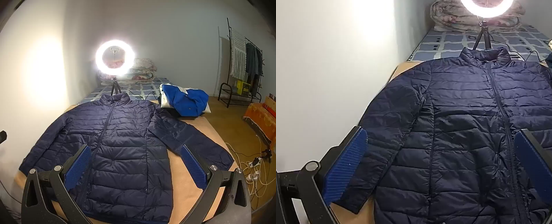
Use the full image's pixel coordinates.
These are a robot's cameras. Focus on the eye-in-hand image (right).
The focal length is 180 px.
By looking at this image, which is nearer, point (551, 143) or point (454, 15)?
point (551, 143)

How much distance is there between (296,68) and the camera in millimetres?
275

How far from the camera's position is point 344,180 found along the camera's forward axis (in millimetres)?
88

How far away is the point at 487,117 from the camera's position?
437mm

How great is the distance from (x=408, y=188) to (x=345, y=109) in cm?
25.5

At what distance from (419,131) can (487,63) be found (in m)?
0.453

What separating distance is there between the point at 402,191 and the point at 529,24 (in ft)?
5.976

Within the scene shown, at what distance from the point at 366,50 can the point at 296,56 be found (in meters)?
0.275

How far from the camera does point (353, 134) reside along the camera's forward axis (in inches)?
4.04

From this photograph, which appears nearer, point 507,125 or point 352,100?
point 507,125

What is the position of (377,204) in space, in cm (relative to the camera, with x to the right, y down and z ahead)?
(-7.4, 17.8, 30.1)

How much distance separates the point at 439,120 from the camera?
1.508 feet

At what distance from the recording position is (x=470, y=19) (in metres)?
1.110

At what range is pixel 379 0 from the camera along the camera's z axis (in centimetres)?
53.1

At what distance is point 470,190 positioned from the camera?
12.23 inches

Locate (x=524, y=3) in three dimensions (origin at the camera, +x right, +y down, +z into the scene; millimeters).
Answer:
(1038, -999, 1208)

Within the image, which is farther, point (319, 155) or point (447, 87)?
point (447, 87)
